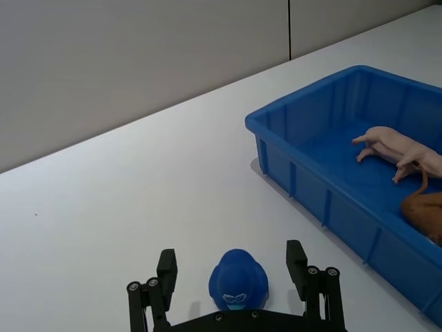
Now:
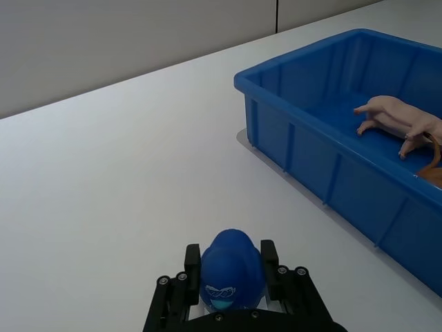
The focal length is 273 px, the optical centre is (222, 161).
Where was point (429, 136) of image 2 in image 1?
[418, 165]
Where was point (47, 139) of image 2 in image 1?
[93, 168]
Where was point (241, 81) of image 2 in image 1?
[251, 123]
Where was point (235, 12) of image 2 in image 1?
[250, 45]
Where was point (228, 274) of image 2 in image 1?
[237, 285]
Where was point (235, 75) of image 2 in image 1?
[246, 117]
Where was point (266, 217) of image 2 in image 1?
[274, 237]
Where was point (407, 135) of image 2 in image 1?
[398, 164]
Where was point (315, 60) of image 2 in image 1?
[317, 97]
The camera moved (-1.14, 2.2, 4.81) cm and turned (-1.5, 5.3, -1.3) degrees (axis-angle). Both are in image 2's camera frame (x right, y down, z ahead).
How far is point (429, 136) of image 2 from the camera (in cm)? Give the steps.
Match in image 1: (418, 165)
Lens distortion: small
Corrected for the turn = (418, 165) rotated by (1.5, -5.3, 1.3) degrees = (382, 162)
Disparity in x = 382 − 429 = -47 px
Pixels from centre = 382 − 222 = 160 px
Depth = (focal length × move right − pixels from centre × move ahead) ÷ disparity = (273 × (-1.14) − 160 × 4.81) ÷ (-47) = (-311.22 − 769.6) ÷ (-47) = -1080.82 ÷ (-47) = 23.0 cm
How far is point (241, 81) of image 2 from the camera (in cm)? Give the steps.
Match in image 1: (251, 123)
Lens distortion: small
Corrected for the turn = (251, 123) rotated by (1.5, -5.3, 1.3) degrees = (227, 116)
Disparity in y = 116 − 81 = 35 px
Pixels from centre = 116 − 161 = -45 px
Depth = (focal length × move down − pixels from centre × move ahead) ÷ disparity = (273 × 2.2 − (-45) × 4.81) ÷ 35 = (600.6 − (-216.45)) ÷ 35 = 817.05 ÷ 35 = 23.3 cm
